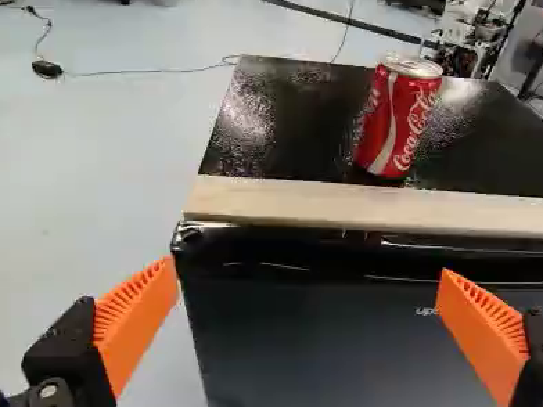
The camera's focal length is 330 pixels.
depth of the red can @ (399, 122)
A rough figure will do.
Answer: 1 ft
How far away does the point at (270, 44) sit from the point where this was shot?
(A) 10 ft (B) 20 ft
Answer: A
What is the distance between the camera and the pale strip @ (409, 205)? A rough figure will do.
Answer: 1 ft
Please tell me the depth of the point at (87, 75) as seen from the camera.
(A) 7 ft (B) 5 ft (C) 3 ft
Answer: A
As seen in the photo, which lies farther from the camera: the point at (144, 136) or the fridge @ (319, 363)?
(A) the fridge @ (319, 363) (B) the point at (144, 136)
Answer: B
